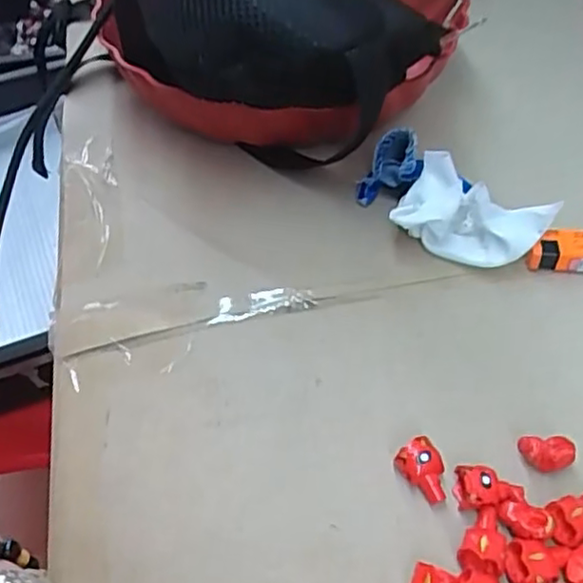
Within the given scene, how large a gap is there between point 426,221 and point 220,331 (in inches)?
4.59

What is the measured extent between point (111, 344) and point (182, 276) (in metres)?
0.050

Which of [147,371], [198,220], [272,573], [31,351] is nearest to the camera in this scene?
[272,573]

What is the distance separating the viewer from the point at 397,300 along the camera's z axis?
1.095 ft

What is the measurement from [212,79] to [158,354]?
0.479 ft

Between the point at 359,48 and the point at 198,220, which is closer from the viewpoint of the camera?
the point at 359,48

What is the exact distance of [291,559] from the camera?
0.810 feet

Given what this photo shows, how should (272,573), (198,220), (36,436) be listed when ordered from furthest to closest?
(36,436) > (198,220) > (272,573)

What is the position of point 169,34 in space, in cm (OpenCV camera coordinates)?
(-6.3, -13.2, 35.2)

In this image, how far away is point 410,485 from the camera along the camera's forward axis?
261mm

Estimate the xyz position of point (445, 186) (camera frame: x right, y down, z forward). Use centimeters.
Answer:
(7.8, -5.2, 33.8)

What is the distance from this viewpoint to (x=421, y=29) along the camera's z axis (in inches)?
13.67

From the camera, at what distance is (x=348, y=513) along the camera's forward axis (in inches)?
10.14

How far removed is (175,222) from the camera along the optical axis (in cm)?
37.1

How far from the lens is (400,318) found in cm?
32.6

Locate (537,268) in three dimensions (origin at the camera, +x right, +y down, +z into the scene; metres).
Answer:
(0.126, -0.011, 0.339)

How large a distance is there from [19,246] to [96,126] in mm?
324

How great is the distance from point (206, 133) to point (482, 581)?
11.57 inches

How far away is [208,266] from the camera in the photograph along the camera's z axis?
13.63 inches

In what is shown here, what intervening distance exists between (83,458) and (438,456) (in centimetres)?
15.3

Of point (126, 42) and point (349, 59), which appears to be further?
point (126, 42)

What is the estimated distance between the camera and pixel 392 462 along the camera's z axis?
268 millimetres
